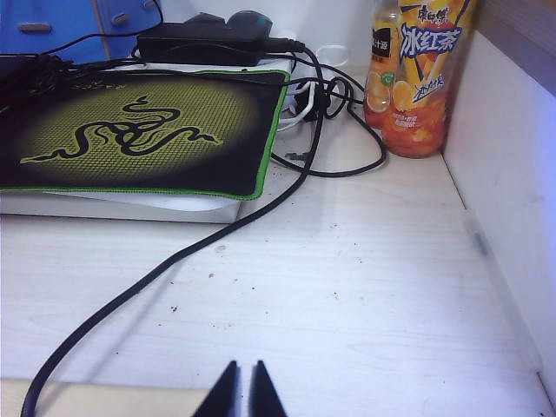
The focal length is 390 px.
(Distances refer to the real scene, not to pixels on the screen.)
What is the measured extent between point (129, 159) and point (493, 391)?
0.296m

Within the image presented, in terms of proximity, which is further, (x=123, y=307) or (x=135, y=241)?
(x=135, y=241)

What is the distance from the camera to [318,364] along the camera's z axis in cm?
23.9

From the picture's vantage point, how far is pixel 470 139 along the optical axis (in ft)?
1.188

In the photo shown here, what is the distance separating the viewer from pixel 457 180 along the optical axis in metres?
0.389

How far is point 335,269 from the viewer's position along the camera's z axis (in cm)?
30.1

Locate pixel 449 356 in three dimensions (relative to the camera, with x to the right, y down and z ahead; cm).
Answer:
(10.2, 9.1, 24.2)

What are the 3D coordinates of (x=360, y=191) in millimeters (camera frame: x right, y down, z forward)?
(75, -15, 385)

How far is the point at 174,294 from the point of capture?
283 millimetres

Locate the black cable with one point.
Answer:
(182, 256)

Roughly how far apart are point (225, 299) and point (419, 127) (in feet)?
0.892

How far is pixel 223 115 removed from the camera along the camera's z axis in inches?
14.72

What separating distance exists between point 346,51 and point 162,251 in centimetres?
48.1

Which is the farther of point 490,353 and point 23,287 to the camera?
point 23,287

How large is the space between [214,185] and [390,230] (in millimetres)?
154

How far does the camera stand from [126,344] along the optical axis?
25.1 cm

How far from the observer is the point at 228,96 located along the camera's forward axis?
408 millimetres

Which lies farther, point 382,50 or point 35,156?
point 382,50

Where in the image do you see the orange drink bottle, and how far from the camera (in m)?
(420, 77), 0.386 m
